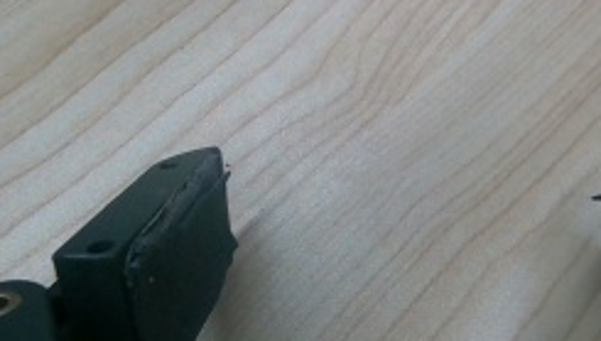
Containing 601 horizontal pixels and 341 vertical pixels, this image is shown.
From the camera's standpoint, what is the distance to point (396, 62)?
0.122m

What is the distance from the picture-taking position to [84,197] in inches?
4.55

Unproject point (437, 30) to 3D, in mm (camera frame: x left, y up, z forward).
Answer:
(-33, 33, 124)

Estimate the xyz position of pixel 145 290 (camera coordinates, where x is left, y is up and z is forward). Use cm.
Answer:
(1.8, -1.5, 6.8)

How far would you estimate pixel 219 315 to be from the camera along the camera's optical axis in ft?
0.329

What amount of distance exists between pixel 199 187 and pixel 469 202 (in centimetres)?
5.3

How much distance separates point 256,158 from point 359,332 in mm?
42

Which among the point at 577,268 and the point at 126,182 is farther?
the point at 126,182

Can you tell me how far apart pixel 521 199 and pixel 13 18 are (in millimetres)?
126

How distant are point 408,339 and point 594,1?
9.4 cm

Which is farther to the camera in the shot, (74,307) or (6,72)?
(6,72)

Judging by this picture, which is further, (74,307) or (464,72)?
(464,72)

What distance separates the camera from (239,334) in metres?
0.098

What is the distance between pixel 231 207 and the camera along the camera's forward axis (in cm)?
11.0

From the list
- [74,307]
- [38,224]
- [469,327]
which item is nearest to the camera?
[74,307]

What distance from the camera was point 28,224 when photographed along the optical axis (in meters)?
0.114

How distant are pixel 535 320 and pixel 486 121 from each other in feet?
0.142

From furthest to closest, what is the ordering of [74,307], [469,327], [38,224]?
[38,224] → [469,327] → [74,307]

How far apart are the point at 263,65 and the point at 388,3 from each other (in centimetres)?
3.4

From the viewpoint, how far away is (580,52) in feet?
0.382

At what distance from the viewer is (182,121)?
0.121 meters

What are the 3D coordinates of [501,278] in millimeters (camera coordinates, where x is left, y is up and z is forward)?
(-38, -20, 96)

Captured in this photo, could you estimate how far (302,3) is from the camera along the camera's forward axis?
133 mm
